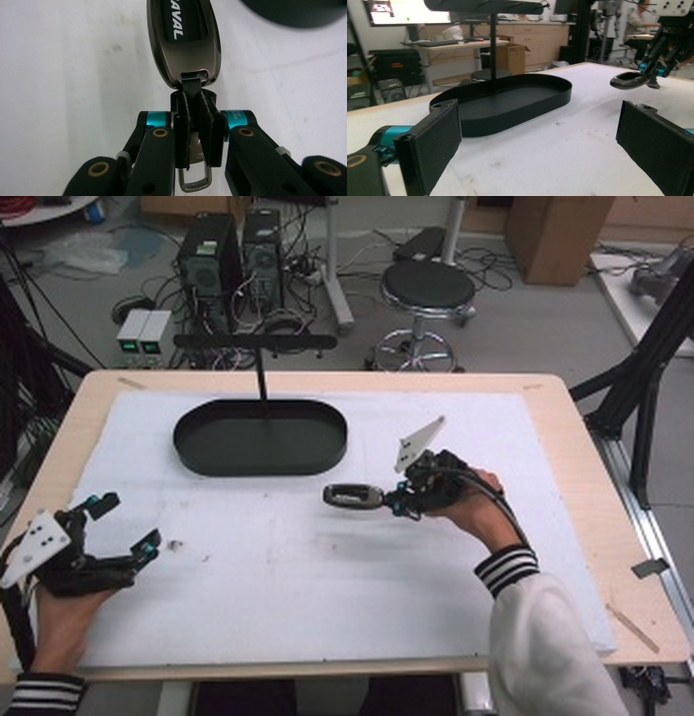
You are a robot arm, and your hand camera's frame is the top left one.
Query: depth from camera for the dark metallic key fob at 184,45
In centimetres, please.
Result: 9.1 centimetres
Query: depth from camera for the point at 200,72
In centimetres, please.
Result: 9.1 centimetres
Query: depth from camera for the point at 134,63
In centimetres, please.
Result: 16.7 centimetres
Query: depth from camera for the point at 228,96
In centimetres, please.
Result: 16.3 centimetres
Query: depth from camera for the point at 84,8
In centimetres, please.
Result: 18.1 centimetres
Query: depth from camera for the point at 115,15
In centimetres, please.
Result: 18.0 centimetres
